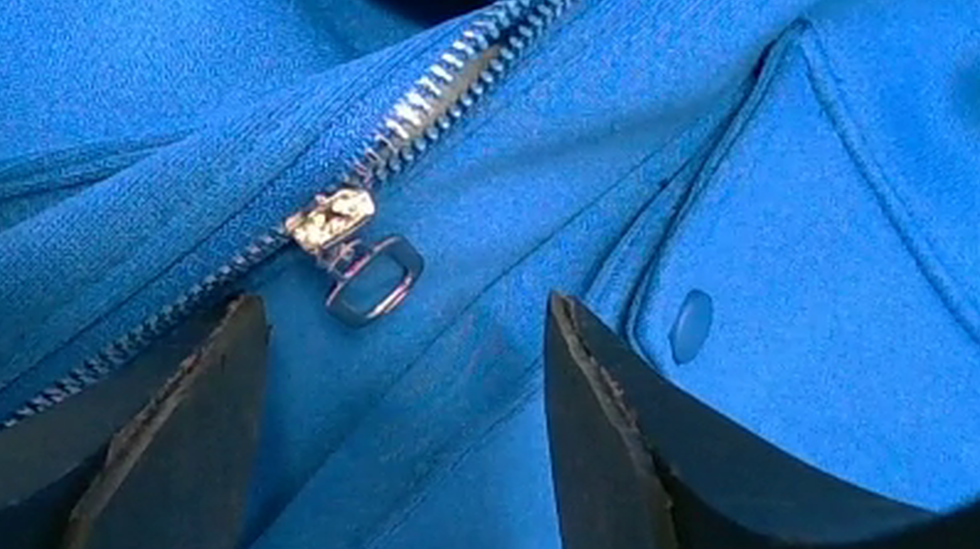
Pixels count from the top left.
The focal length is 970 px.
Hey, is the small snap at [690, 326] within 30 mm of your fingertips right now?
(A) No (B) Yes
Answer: A
